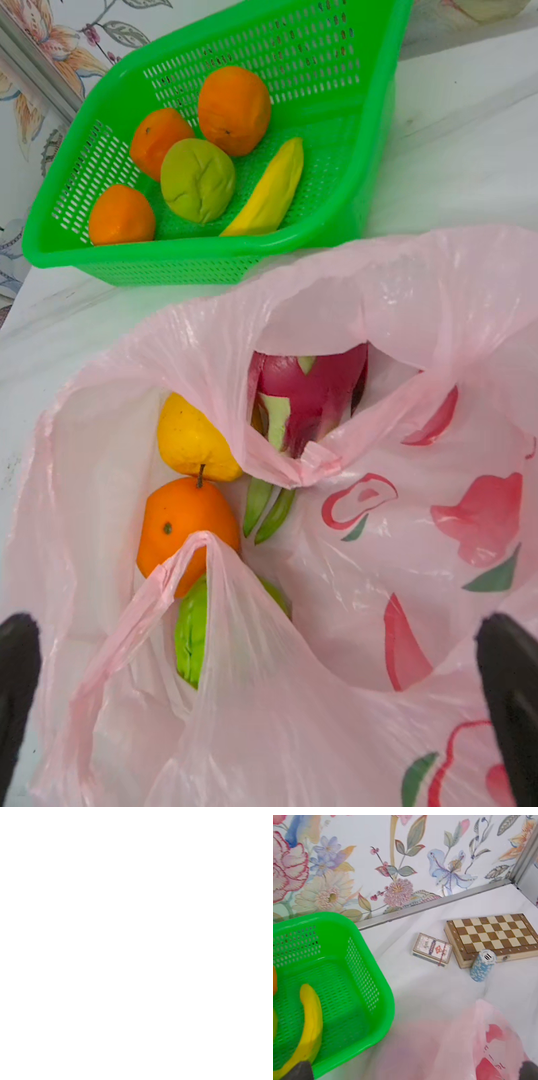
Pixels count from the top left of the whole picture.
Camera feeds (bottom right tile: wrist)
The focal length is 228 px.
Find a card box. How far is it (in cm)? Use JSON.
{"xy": [432, 949], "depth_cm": 54.1}
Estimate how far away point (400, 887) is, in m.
0.615
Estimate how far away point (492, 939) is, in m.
0.576
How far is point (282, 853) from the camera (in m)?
0.407
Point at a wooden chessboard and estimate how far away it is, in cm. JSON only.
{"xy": [494, 935], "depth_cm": 58.5}
